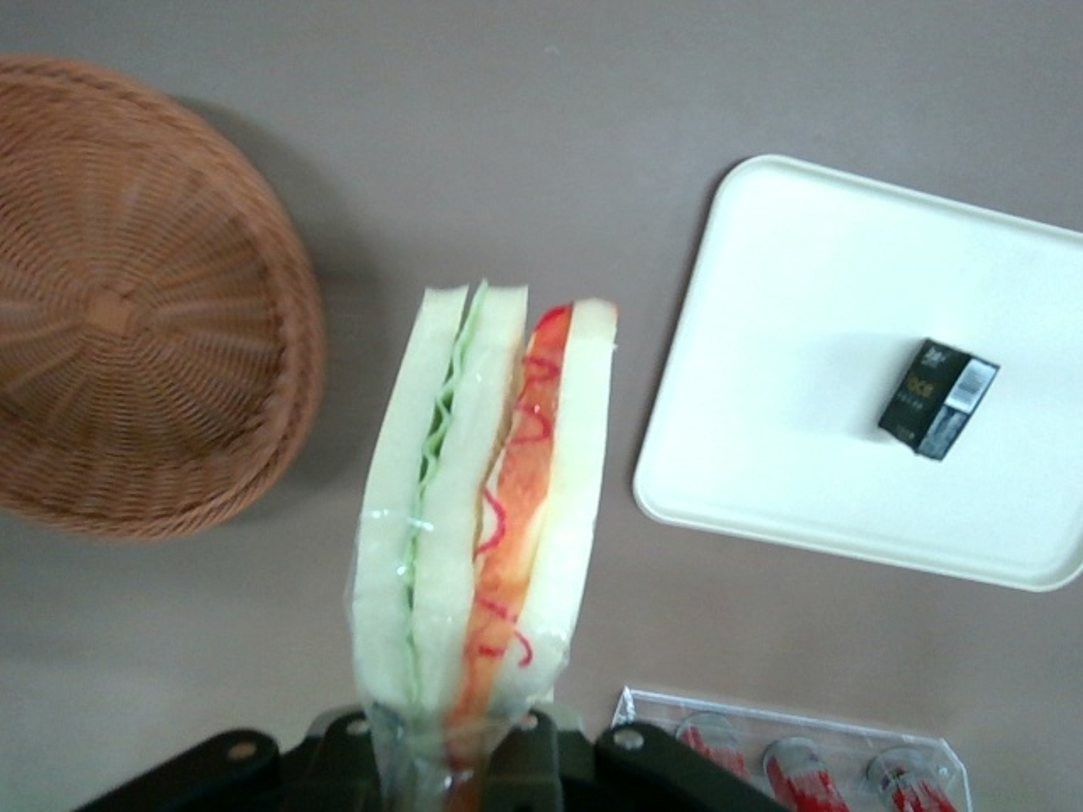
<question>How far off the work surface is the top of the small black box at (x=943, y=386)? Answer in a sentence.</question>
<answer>The top of the small black box at (x=943, y=386) is 53 mm above the work surface.</answer>
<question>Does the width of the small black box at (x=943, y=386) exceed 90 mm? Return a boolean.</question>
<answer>false</answer>
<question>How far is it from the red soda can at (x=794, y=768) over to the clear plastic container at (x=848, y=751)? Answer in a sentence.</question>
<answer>The clear plastic container at (x=848, y=751) lies at a distance from the red soda can at (x=794, y=768) of about 64 mm.</answer>
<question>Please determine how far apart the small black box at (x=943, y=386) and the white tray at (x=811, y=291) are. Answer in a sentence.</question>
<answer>As the crow flies, the small black box at (x=943, y=386) to the white tray at (x=811, y=291) is 105 mm.</answer>
